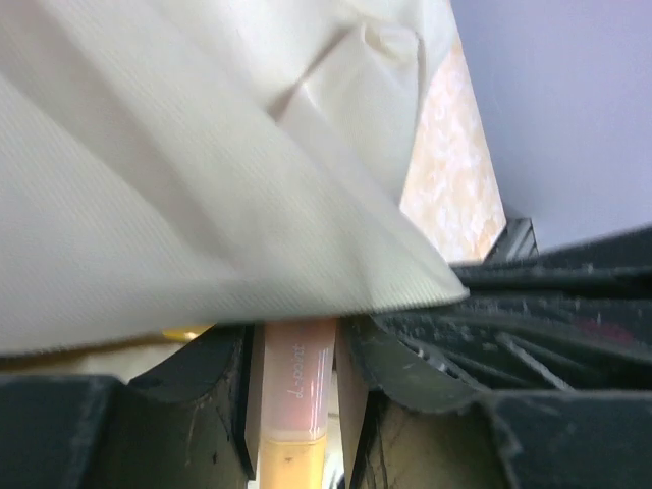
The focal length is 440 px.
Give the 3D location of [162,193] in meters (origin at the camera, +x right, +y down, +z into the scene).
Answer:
(-0.042, -0.013, 0.109)

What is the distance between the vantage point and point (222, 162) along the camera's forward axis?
4.29 inches

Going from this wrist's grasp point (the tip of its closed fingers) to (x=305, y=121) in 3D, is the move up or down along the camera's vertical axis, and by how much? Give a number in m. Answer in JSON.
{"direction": "up", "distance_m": 0.059}

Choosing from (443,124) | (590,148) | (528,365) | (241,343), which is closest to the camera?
(241,343)

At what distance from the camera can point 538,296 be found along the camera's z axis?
0.390 ft

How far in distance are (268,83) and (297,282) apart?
0.07m

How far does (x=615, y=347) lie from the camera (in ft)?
0.35

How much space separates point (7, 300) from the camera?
10.8cm

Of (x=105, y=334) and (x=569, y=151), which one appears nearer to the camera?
(x=105, y=334)

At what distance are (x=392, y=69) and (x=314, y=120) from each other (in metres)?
0.04

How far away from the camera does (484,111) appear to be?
617 millimetres

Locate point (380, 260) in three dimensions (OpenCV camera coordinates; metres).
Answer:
(0.014, 0.004, 0.113)

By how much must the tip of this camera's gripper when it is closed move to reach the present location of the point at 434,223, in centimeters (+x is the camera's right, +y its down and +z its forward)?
(12.6, -4.2, 33.5)

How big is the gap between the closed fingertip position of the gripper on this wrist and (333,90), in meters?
0.07

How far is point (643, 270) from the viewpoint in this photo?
0.11 m

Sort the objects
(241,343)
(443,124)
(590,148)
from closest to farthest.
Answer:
1. (241,343)
2. (443,124)
3. (590,148)

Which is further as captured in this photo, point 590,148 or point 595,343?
point 590,148

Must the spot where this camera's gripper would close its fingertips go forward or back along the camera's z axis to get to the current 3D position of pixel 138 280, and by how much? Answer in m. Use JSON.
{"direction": "back", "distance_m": 0.041}

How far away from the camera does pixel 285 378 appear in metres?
0.13

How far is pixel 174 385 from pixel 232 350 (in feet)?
0.07

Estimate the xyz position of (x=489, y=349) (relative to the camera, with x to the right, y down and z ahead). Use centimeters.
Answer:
(4.5, 2.9, 12.4)

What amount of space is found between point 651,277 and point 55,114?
156mm

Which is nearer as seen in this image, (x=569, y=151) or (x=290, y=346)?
(x=290, y=346)

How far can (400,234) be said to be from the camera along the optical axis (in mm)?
117

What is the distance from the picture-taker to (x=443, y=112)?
19.66 inches

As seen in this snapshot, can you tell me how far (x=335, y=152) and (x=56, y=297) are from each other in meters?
0.09
